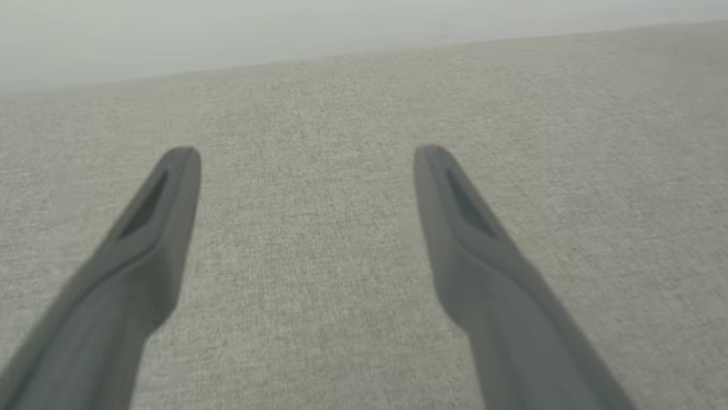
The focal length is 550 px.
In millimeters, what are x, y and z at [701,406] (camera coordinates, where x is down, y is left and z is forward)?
(66, -112, 194)

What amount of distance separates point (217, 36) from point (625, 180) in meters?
0.412

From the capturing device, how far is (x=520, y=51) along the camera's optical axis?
1.358ft

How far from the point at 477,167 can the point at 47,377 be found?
24.3 cm

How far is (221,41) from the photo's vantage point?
53.8 cm

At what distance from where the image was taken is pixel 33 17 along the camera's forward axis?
1.578 feet

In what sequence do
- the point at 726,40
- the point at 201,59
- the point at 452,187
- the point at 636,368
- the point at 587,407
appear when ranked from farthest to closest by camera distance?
the point at 201,59 → the point at 726,40 → the point at 636,368 → the point at 452,187 → the point at 587,407

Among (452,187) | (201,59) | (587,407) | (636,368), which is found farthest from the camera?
(201,59)

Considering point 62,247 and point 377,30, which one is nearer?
point 62,247

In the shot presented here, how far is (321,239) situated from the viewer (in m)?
0.244

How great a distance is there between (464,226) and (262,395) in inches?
5.23

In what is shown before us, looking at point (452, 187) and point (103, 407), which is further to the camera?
point (452, 187)

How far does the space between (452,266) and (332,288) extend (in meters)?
0.144

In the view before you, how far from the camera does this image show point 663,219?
0.256m

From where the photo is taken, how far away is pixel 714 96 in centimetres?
34.4

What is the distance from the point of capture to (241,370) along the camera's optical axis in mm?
198

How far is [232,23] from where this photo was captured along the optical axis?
52.9 cm

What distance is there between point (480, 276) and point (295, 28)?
0.514 m

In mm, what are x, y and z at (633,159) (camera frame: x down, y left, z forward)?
(-25, -141, 290)

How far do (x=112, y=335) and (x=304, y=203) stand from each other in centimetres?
19.1

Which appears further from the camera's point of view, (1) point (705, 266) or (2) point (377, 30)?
(2) point (377, 30)

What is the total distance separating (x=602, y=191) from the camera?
0.887ft

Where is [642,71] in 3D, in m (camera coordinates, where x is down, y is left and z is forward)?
(-0.093, -0.193, 0.375)
